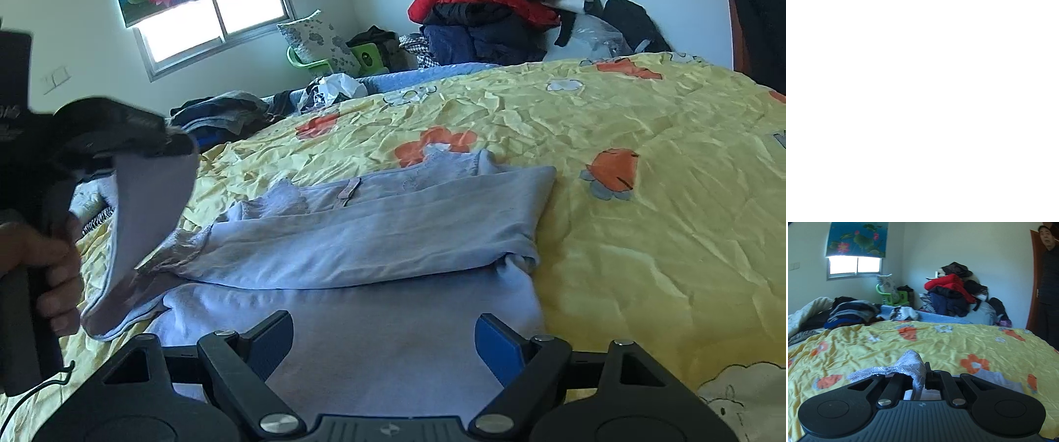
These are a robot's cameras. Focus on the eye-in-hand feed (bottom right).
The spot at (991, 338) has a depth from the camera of 54 cm.
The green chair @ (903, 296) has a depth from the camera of 230 cm.
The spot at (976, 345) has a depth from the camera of 47 cm.
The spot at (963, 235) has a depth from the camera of 166 cm.
